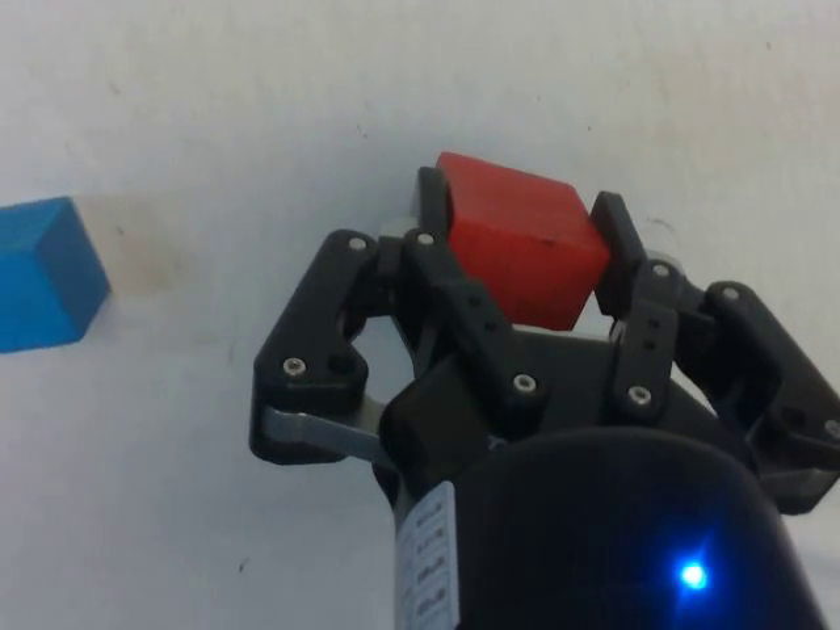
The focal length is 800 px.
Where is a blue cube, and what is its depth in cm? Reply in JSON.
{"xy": [46, 273], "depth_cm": 33.9}
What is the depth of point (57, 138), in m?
0.354
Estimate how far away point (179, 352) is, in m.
0.422
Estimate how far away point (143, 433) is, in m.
0.454
